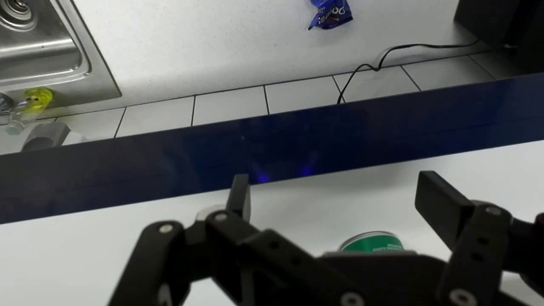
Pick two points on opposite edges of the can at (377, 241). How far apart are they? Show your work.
Actual size ~ 4.9 cm
Opposite edges: (341, 243), (400, 241)
Apparent size = sqrt((400 - 341)**2 + (243 - 241)**2) = 59 px
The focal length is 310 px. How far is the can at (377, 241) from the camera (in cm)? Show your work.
Distance = focal length * actual size / apparent size = 310 * 4.9 / 59 = 25.7 cm
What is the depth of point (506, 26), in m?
0.67
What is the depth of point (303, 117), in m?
0.25
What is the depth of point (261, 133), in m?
0.24
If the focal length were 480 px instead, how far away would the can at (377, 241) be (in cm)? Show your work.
Distance = focal length * actual size / apparent size = 480 * 4.9 / 59 = 39.9 cm
